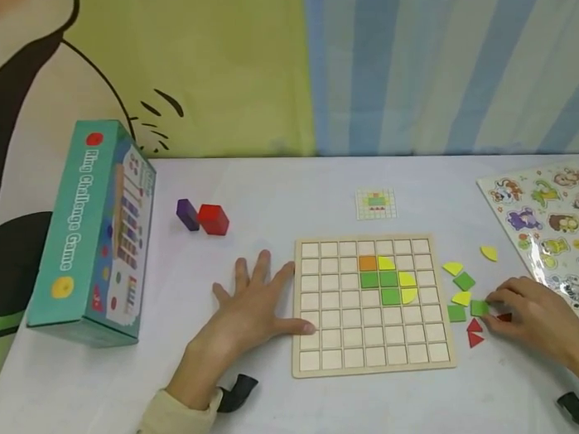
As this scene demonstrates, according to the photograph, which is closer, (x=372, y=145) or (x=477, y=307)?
(x=477, y=307)

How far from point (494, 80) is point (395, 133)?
18.8 centimetres

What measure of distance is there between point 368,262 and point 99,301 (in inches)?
13.45

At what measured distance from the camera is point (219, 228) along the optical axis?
2.121 feet

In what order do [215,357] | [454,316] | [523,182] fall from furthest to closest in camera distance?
1. [523,182]
2. [454,316]
3. [215,357]

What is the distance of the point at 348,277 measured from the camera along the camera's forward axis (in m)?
0.58

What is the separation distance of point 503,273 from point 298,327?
0.32 meters

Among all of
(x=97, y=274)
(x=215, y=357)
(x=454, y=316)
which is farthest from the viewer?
(x=454, y=316)

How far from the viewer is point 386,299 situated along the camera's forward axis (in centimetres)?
55.7

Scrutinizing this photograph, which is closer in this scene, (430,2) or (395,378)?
(430,2)

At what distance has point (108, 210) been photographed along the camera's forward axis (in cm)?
53.5

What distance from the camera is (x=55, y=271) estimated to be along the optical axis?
1.566 feet

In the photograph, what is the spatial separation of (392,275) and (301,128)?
31.3 cm

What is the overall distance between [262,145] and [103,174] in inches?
10.31

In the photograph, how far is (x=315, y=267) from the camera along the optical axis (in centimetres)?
59.7

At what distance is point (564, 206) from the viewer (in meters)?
0.61

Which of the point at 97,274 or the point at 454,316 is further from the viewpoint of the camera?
the point at 454,316

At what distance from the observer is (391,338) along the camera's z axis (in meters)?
0.53

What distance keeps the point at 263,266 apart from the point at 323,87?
0.31 m

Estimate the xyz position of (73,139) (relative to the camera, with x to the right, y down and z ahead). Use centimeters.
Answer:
(-27.6, -11.4, 57.8)

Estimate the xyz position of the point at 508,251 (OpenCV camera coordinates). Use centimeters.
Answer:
(35.3, 6.4, 57.6)

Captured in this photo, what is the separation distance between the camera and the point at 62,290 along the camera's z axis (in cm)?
46.5

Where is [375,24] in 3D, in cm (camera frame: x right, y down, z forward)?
(11.0, -27.8, 48.4)
